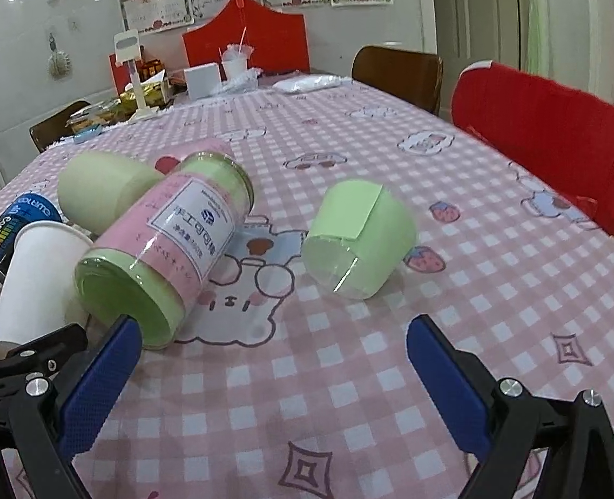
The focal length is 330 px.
[INFO] the surface at (352, 250) depth estimate (m): 0.16
[INFO] the surface at (524, 55) depth estimate (m): 1.46
[INFO] the surface at (245, 283) depth estimate (m): 0.22
